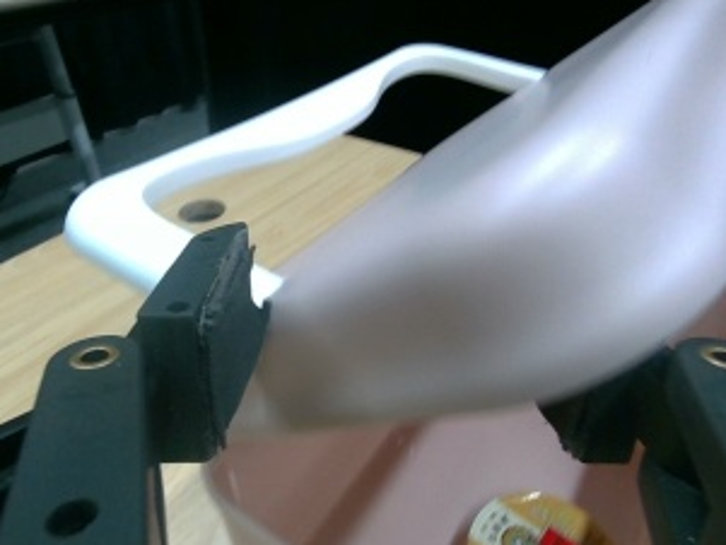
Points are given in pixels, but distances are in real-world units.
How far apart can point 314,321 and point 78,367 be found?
4.0 cm

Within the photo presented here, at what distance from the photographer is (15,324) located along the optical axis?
0.40 meters

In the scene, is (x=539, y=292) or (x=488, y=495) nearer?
(x=539, y=292)

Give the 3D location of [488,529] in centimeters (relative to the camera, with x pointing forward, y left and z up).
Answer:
(25.4, -6.0, -12.4)

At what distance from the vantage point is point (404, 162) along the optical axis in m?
0.64

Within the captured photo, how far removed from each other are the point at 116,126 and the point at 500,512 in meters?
2.39

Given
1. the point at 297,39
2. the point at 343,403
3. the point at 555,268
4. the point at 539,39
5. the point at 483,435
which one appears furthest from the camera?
the point at 297,39

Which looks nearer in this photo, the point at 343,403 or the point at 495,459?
the point at 343,403

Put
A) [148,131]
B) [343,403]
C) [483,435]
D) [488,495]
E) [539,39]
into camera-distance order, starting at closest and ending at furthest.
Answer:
[343,403] < [488,495] < [483,435] < [539,39] < [148,131]

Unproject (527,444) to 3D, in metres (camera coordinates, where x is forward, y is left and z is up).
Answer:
(0.320, -0.099, -0.104)

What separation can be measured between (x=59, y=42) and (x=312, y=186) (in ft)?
6.10

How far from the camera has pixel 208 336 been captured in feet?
0.24

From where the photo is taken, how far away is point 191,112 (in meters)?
2.47

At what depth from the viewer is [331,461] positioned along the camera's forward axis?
0.976ft

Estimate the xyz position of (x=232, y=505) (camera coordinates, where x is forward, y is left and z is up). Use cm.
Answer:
(15.7, 4.0, -7.1)

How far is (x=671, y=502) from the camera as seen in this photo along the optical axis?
0.07 m

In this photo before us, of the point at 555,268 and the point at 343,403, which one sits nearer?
the point at 555,268

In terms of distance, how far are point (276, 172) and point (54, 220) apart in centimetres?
141.8

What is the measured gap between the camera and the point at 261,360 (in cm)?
10.3

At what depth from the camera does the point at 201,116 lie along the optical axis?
7.928 ft

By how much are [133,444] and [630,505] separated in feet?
1.00

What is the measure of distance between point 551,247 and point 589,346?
0.051 ft

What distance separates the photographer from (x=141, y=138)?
2206 mm
